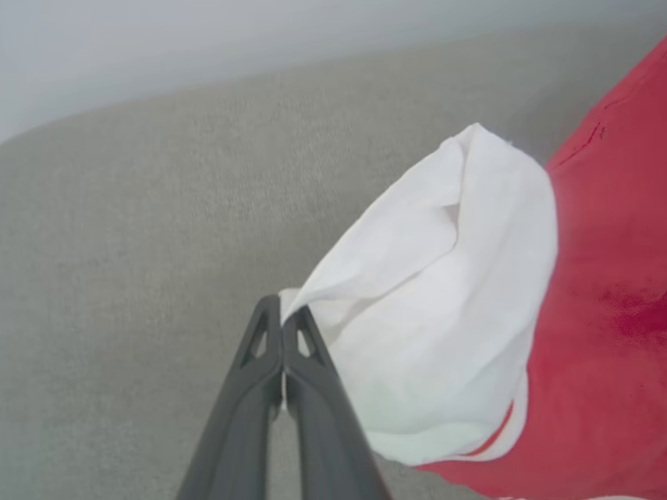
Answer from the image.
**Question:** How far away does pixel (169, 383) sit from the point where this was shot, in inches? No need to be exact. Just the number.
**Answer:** 10

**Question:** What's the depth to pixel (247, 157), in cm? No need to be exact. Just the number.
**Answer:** 32

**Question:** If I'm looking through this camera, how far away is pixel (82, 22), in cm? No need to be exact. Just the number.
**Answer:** 34

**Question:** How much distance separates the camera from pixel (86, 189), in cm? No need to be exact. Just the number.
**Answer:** 32

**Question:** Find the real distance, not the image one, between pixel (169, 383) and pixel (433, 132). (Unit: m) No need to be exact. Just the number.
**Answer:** 0.28

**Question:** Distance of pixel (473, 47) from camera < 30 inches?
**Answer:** yep

